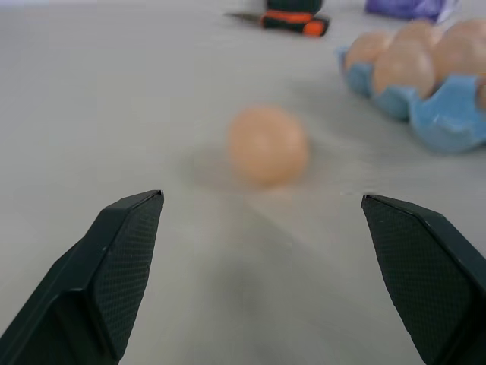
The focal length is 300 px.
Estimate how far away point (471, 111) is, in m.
0.196
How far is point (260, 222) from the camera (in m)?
0.149
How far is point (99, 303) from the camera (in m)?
0.059
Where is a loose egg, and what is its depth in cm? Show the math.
Position in the image: (267, 144)
Edge pixels: (228, 147), (308, 147)
Size in the image = 308 − 228 = 80 px
Real size ≈ 4.3 cm
Depth = focal length × real size / size in the image = 300 × 4.3 / 80 = 16.1 cm
